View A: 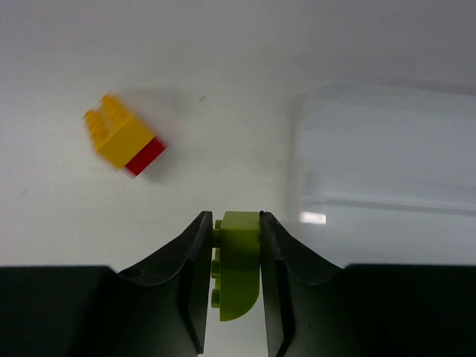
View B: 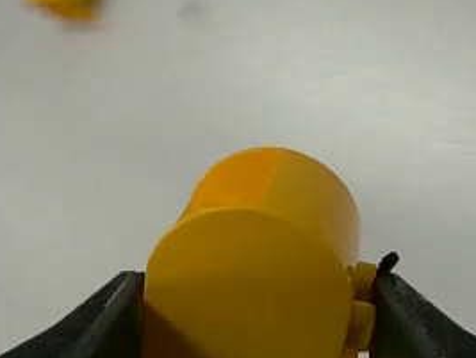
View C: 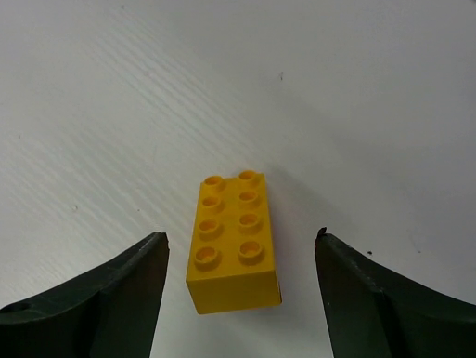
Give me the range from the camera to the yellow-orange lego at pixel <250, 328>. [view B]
About 5.0 inches.
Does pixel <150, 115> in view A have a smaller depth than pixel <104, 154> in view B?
Yes.
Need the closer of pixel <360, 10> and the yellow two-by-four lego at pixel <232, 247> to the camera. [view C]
The yellow two-by-four lego at pixel <232, 247>.
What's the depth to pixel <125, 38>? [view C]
About 8.1 inches.
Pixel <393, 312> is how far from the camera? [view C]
About 2.8 inches.
